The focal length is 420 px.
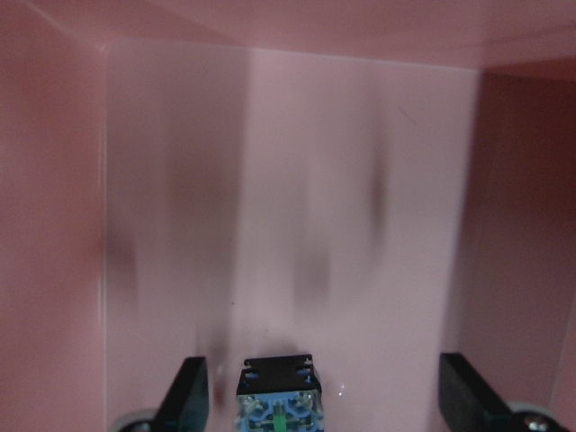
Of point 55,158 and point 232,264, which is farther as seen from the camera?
point 232,264

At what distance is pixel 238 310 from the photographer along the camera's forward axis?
189 mm

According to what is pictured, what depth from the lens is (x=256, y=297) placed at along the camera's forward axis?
188mm

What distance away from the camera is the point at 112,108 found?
0.17 metres

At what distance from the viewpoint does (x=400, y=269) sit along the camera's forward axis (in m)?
0.19

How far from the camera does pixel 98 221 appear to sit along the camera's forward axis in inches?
6.99

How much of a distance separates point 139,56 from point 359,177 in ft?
0.34

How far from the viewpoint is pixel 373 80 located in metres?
0.17

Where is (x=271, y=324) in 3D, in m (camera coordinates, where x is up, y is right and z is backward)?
(-0.049, -0.008, -0.191)

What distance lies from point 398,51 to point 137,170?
115mm

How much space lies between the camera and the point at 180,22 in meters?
0.14

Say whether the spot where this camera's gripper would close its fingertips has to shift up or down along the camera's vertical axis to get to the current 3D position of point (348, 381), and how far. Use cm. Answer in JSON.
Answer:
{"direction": "down", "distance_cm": 2.0}

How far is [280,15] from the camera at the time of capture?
133 mm

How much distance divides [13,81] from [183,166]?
0.224 feet

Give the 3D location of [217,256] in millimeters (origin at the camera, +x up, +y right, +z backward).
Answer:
(-17, -32, -184)

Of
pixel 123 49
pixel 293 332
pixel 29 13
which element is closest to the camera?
pixel 29 13

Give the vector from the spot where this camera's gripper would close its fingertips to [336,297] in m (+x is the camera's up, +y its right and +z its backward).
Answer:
(0.022, 0.009, -0.029)

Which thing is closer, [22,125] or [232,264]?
[22,125]

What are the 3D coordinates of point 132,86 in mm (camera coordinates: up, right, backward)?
(53, -63, -169)

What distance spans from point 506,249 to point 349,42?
11.3 cm

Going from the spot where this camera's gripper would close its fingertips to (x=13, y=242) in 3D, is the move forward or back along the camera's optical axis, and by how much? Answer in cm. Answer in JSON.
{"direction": "back", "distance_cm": 3.4}

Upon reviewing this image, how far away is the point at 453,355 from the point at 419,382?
0.06 meters

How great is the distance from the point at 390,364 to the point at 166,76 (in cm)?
16.1

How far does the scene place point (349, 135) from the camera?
17.6 centimetres

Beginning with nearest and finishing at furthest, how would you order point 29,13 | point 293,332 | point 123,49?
point 29,13 < point 123,49 < point 293,332

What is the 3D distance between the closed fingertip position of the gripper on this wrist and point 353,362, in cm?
4.0

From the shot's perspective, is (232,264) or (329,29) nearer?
(329,29)
